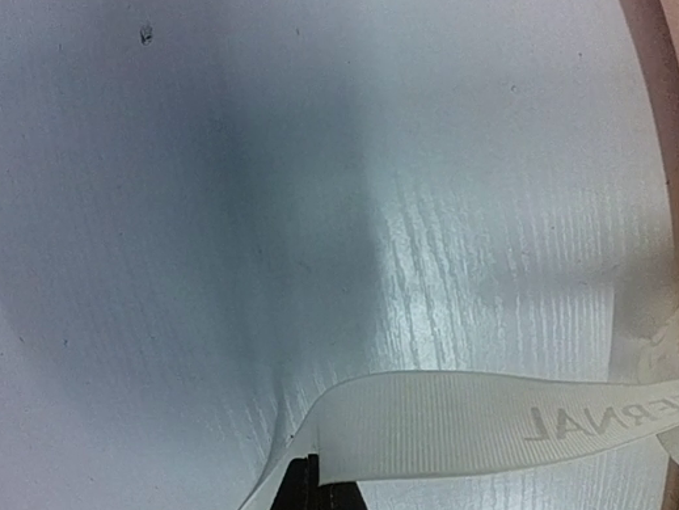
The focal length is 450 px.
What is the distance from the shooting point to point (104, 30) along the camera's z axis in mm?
94

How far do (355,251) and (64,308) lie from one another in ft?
0.279

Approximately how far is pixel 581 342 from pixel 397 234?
70 mm

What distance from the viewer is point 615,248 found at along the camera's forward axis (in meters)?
0.117

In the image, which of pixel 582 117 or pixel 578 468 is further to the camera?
pixel 578 468

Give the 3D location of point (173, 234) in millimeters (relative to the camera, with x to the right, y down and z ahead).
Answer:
(-42, -5, 109)

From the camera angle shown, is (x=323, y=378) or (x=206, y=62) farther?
(x=323, y=378)

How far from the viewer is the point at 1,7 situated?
0.290 ft

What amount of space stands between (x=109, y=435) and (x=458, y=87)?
5.74 inches

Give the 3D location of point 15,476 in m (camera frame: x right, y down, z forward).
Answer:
(-0.126, 0.088, 0.128)

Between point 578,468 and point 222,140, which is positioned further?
point 578,468

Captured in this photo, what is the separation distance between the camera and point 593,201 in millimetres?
113

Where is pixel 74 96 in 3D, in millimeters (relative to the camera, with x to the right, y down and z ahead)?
(-69, -41, 98)

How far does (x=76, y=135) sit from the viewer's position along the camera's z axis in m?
0.100

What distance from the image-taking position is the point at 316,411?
12.3 cm

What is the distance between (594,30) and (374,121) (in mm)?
70

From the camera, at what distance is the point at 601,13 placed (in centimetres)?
9.9

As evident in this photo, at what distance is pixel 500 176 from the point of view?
109 millimetres

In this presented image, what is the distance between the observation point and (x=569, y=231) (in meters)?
0.114

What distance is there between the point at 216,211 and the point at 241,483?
0.088 meters

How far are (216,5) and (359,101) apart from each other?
0.043 metres
